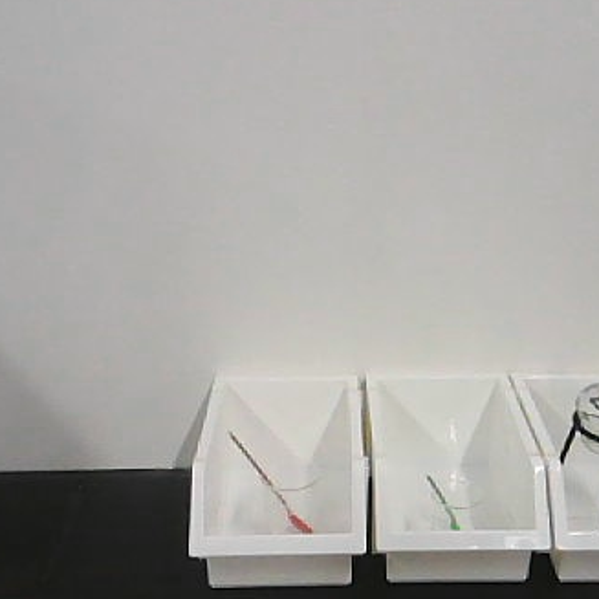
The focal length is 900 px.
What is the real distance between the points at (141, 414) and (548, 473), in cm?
44.3
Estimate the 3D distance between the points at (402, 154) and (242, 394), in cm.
30.1
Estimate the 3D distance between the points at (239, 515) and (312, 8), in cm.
49.6
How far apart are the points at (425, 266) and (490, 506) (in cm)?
25.7
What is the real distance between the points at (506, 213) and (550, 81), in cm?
13.0
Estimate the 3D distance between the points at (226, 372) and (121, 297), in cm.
13.4
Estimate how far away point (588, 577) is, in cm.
82.6
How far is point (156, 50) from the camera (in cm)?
83.5
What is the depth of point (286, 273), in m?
0.925
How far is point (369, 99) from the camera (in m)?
0.857
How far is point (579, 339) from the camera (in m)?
0.960
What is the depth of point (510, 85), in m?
0.856
